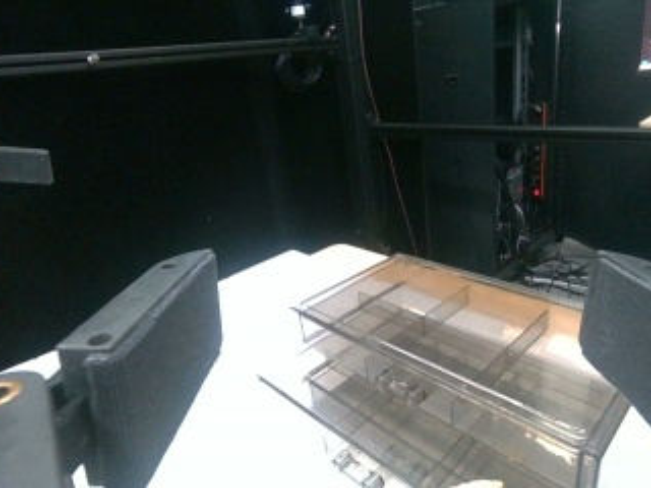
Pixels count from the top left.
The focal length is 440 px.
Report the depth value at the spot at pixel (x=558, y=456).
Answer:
About 8.1 in.
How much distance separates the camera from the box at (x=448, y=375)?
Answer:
About 9.9 in.
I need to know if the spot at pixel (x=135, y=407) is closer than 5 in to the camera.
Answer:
Yes.
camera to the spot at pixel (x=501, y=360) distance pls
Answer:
About 11.3 in.
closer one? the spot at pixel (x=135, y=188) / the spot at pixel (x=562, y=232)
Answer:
The spot at pixel (x=135, y=188).
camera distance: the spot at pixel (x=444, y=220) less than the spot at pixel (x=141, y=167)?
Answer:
No.
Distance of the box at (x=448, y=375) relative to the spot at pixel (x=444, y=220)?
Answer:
About 65.0 in.
